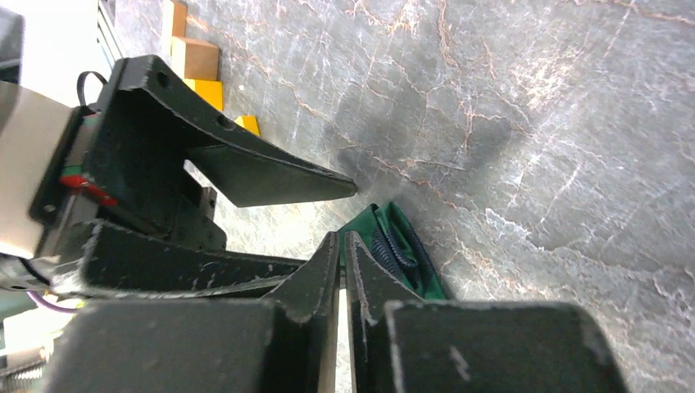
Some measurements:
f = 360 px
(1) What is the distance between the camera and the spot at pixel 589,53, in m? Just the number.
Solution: 0.121
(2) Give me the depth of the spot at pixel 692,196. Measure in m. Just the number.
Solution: 0.108
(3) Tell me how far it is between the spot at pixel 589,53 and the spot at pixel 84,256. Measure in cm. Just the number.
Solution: 17.5
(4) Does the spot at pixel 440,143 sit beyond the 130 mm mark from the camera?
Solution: yep
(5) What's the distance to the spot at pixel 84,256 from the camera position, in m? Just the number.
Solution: 0.103
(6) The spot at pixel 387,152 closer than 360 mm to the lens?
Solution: yep
